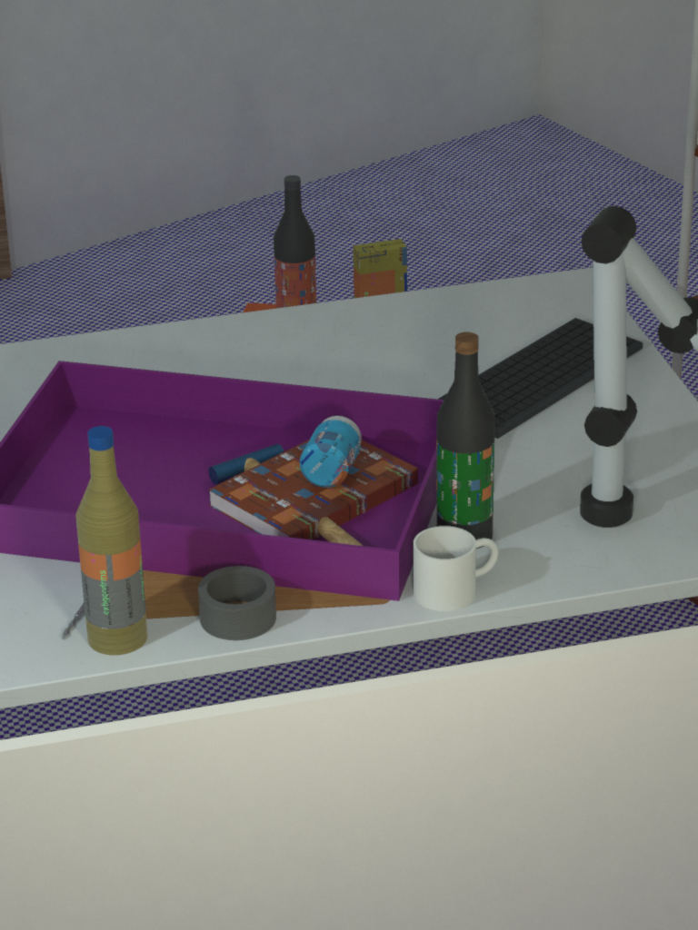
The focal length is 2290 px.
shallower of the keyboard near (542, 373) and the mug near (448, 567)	the mug
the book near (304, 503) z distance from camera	310 centimeters
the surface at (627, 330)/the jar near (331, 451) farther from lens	the surface at (627, 330)
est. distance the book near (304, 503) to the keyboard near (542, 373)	51 centimeters
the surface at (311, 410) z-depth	330 centimeters
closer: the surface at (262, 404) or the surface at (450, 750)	the surface at (450, 750)
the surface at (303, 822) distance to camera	265 centimeters
